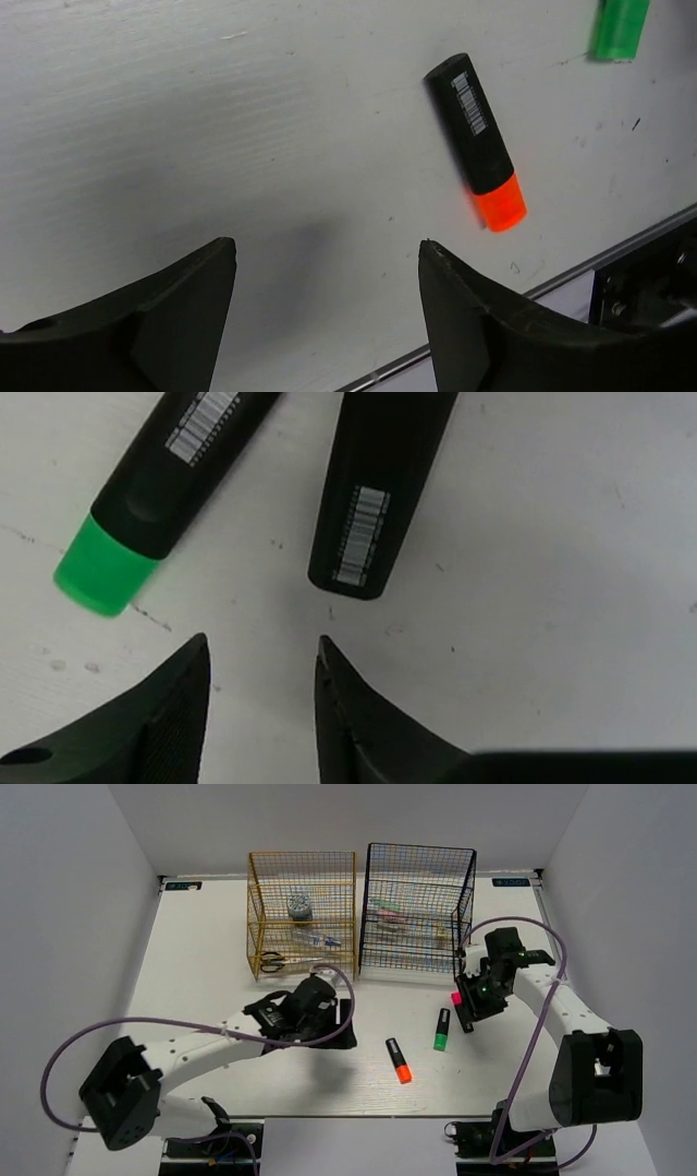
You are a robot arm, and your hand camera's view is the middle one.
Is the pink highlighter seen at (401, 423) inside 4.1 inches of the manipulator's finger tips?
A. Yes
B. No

A

